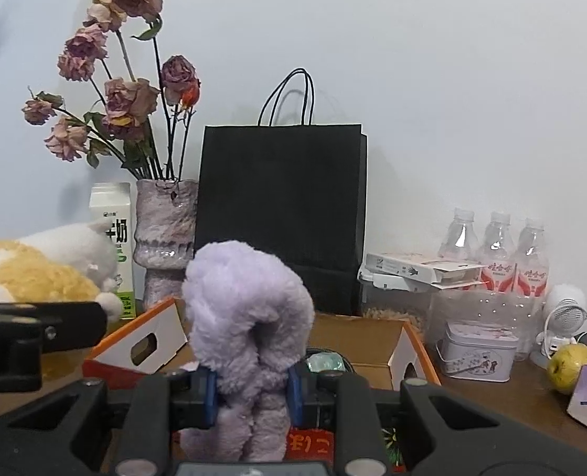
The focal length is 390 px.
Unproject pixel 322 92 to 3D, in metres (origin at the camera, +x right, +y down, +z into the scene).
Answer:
(0.054, -0.248, 0.632)

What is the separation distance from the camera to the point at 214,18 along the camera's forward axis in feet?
2.189

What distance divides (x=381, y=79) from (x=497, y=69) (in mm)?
205

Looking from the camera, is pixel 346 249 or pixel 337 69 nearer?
pixel 346 249

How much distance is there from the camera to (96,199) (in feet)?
1.932

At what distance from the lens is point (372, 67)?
605mm

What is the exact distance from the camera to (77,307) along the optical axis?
127mm

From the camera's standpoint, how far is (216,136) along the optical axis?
583 millimetres

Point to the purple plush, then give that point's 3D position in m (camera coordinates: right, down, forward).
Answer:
(246,305), at (-0.012, 0.018, 0.102)

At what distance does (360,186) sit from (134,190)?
0.476 m

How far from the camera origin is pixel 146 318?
1.449 feet

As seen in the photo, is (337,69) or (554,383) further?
(337,69)

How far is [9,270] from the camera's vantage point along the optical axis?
13.6 centimetres

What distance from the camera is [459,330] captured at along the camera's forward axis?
49.2cm

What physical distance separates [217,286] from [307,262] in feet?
1.466

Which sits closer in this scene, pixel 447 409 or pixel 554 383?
pixel 447 409

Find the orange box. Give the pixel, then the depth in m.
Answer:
(403, 347), 0.462 m

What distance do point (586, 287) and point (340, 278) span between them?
0.446m

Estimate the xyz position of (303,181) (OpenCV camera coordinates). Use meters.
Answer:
(0.015, -0.079, 0.544)
